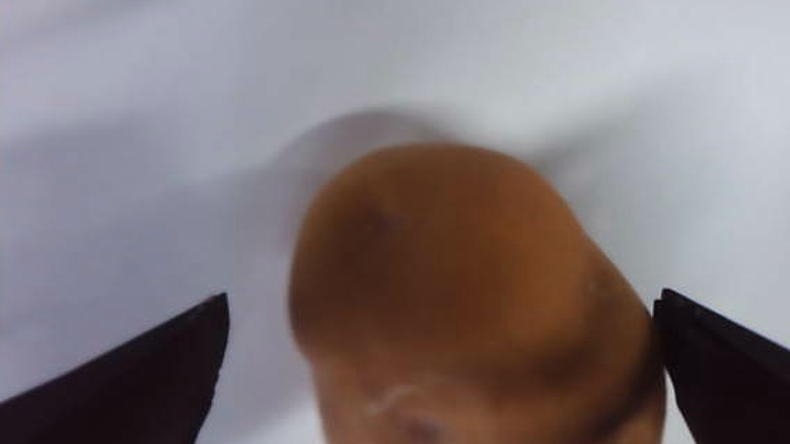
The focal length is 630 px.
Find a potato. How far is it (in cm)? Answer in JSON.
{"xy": [469, 331], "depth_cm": 10.1}
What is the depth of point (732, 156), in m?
0.179
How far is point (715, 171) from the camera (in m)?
0.179
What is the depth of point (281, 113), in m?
0.154
